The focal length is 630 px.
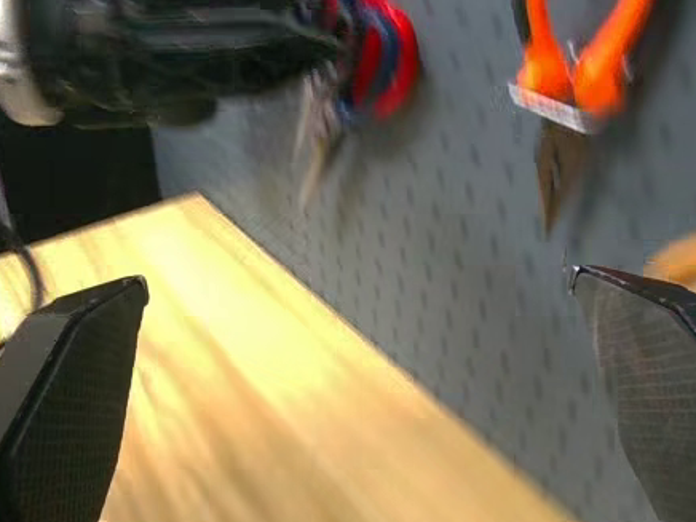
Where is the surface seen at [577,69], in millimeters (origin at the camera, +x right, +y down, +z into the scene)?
(90, -75, 251)

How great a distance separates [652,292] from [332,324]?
1.433ft

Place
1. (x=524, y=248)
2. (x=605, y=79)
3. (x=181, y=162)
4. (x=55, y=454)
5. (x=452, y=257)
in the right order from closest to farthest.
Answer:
(x=55, y=454)
(x=605, y=79)
(x=524, y=248)
(x=452, y=257)
(x=181, y=162)

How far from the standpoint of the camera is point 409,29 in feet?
1.105

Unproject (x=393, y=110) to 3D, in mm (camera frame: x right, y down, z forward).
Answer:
(27, -89, 376)

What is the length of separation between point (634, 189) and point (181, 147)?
0.538 metres

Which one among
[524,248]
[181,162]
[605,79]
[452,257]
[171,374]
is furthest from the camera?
[181,162]

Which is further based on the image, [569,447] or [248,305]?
[248,305]

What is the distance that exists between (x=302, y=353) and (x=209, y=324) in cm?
8.5

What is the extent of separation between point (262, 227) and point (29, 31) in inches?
15.46

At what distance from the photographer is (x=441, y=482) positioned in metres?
0.403

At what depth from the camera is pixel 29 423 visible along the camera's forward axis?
0.064 metres

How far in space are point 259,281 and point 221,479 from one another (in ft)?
0.671

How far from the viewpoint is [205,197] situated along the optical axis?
690 mm

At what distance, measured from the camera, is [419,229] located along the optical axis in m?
0.400

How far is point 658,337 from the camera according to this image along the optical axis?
0.278 ft

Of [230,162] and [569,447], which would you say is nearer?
[569,447]

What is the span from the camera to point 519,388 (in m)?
0.382

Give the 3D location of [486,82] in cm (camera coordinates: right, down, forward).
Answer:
(6.8, -8.8, 31.4)

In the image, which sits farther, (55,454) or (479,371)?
(479,371)

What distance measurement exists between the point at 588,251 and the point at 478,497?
179mm

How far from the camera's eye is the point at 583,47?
10.45 inches

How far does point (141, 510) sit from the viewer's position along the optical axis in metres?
0.381
